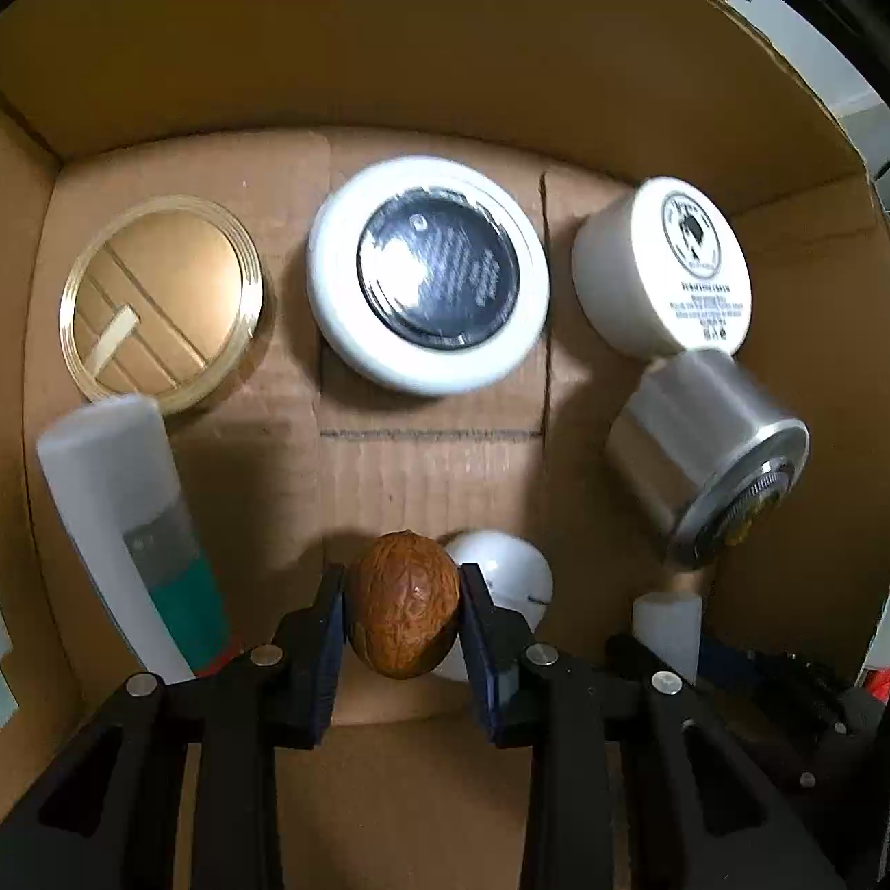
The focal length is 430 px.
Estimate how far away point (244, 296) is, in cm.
11.4
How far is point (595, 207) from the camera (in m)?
0.144
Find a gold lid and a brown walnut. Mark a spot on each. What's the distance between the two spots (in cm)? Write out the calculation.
Gold lid: pixel (161, 312), depth ≈ 10.9 cm
Brown walnut: pixel (403, 603), depth ≈ 9.9 cm
Difference across the image ≈ 10.8 cm
Depth difference = 10.9 - 9.9 = 1.0 cm
Total distance = √(difference across the image² + depth difference²) = √(10.8² + 1.0²) = 10.8 cm
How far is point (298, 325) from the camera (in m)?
0.134
